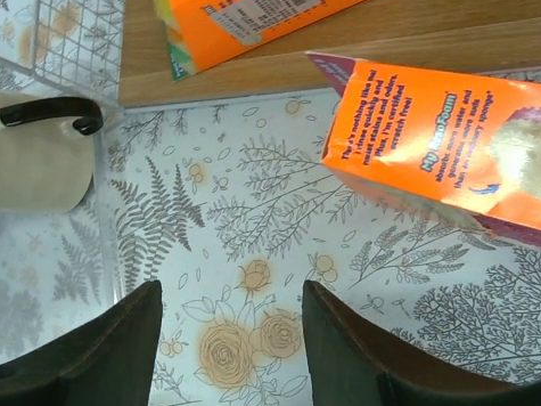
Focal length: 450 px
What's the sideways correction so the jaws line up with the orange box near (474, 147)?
7.3 centimeters to the right.
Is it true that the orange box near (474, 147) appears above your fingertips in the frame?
Yes.
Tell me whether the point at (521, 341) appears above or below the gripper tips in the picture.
Below.
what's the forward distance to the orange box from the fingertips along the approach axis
2.4 centimeters.
